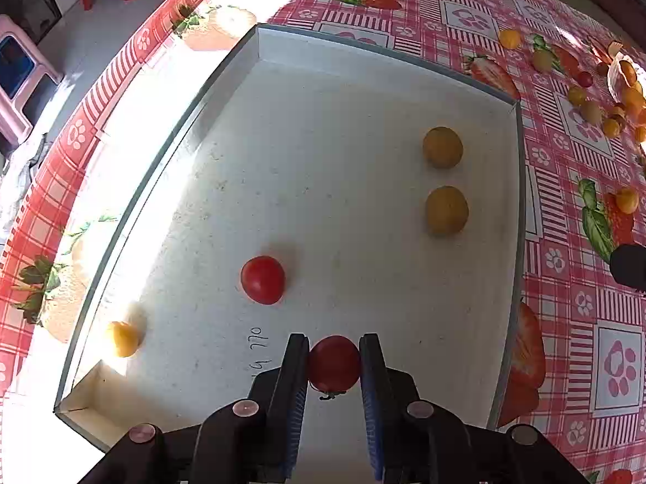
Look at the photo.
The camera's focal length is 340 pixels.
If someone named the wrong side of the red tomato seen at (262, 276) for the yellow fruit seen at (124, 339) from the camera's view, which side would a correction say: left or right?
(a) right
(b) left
b
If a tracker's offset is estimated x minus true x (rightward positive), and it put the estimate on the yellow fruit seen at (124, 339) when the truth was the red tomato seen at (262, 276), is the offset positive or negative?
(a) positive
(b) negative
b
